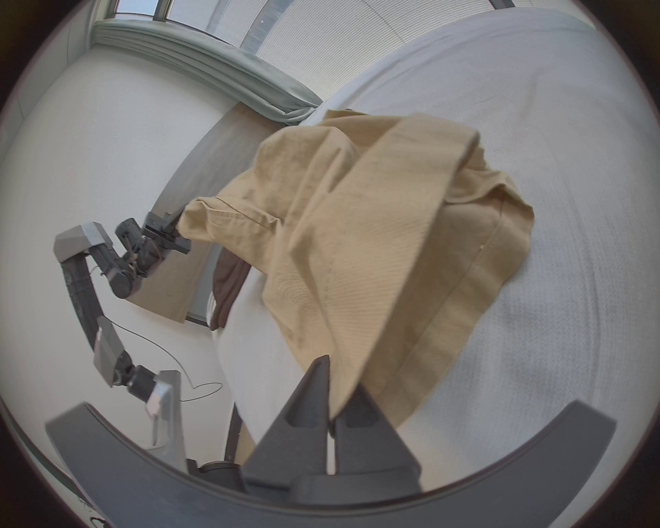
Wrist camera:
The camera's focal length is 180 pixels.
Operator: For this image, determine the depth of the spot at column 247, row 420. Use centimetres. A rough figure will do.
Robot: 20
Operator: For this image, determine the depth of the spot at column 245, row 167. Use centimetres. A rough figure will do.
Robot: 96
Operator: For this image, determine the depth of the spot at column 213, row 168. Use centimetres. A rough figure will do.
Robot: 85
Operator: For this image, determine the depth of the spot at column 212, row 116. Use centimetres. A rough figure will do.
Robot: 84
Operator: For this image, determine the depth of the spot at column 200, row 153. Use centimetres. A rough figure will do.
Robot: 80
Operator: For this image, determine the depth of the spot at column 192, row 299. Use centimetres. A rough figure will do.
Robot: 76
